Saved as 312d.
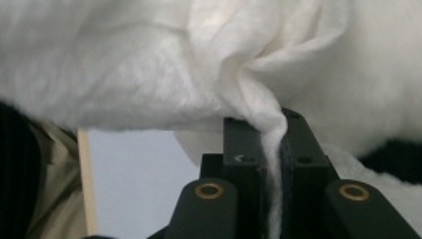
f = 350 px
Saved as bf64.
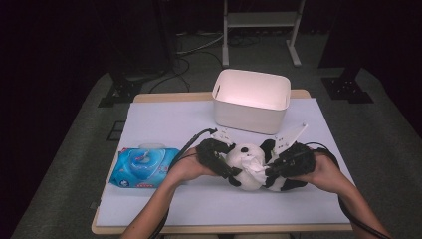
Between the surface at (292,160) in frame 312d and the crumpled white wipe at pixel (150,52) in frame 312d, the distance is 50 mm.
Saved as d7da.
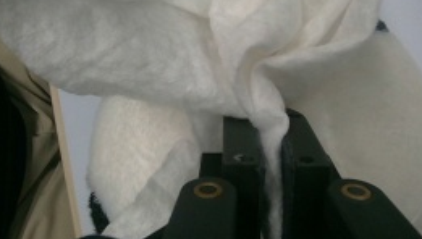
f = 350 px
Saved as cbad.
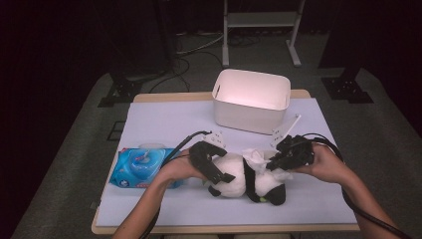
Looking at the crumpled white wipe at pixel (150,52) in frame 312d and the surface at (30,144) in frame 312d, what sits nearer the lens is the crumpled white wipe at pixel (150,52) in frame 312d.
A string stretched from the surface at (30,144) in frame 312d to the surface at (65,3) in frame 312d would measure 298 mm.
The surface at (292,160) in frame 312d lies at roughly 76 mm from the camera.
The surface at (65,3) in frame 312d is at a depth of 90 mm.
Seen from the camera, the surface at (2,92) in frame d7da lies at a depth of 350 mm.
